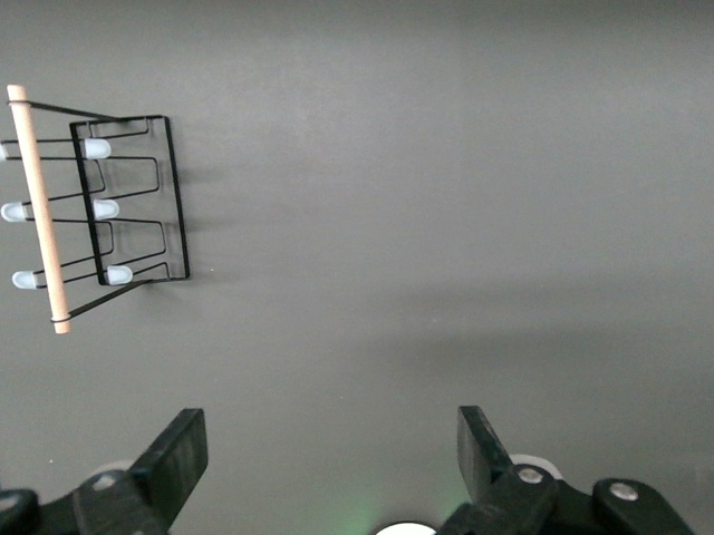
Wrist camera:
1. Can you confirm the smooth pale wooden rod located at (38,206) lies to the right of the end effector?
No
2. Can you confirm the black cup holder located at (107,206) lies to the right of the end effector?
No
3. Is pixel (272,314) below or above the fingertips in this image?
Above
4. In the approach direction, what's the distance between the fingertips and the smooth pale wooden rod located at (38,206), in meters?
Roughly 0.280 meters
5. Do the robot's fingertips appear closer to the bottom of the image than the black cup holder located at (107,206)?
Yes
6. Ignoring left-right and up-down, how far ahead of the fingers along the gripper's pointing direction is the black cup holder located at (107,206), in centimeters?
Roughly 32.9 centimeters
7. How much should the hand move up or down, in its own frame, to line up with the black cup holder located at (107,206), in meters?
0.108 meters up
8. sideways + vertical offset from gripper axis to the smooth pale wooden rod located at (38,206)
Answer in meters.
0.317 meters to the left / 0.105 meters up
